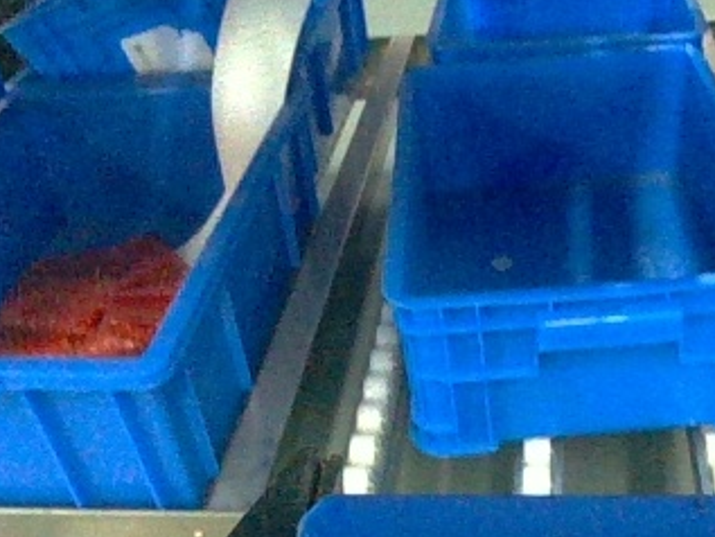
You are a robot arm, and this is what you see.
### Is it the spot at pixel [702, 391] or the crate near [32, 280] that's farther from the camera? Format: JSON
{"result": "crate near [32, 280]"}

### Which is the far one, the spot at pixel [350, 113] or the spot at pixel [486, 461]? Format: JSON
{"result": "spot at pixel [350, 113]"}

### which one is more distant the spot at pixel [50, 19] or the spot at pixel [422, 359]
Format: JSON
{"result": "spot at pixel [50, 19]"}

### How far apart, point to point, are the crate near [32, 280] and the spot at pixel [319, 244]? [inches] Format: JSON
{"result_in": 12.4}

### depth of the spot at pixel [319, 244]
[inches] Format: JSON
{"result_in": 39.7}

### Give me the range from the camera to the spot at pixel [565, 62]. [inches] Format: JSON
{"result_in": 38.1}

### Distance from the spot at pixel [422, 359] to the spot at pixel [350, 113]? [inches] Format: JSON
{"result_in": 26.7}

